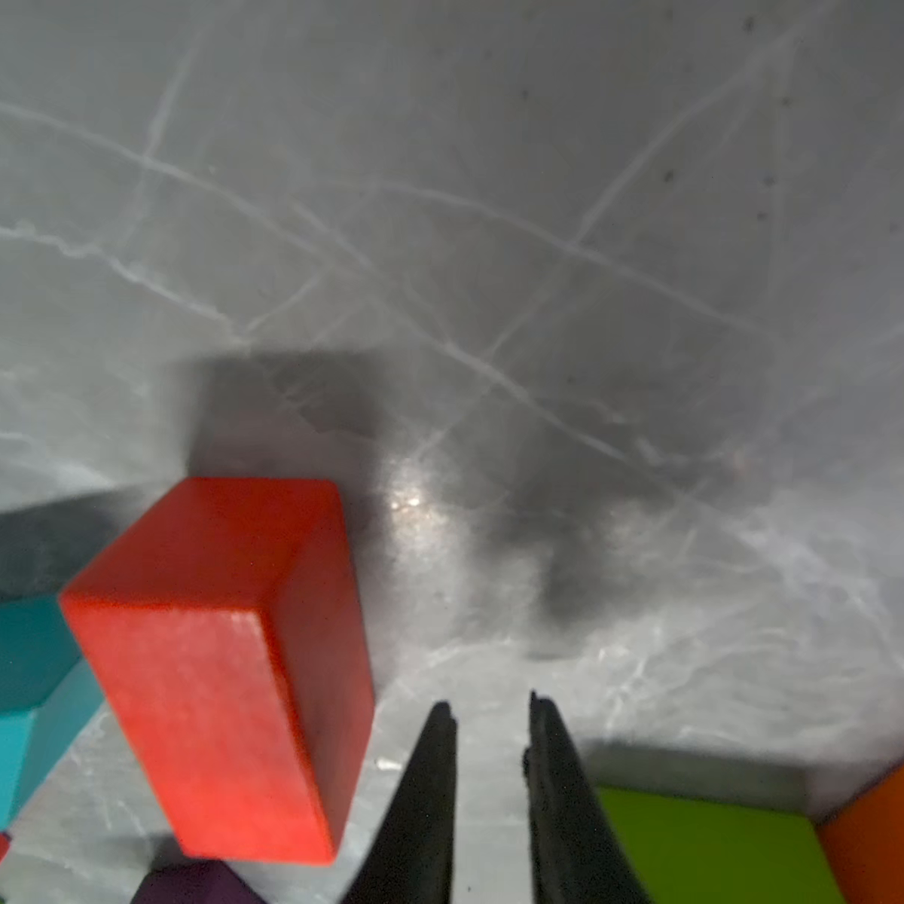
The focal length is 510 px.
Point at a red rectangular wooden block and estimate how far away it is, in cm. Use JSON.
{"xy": [212, 613], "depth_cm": 6.6}
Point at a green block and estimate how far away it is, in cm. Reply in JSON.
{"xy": [704, 852], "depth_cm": 11.5}
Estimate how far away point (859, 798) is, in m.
0.12
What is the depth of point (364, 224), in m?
0.07
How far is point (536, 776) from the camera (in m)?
0.08
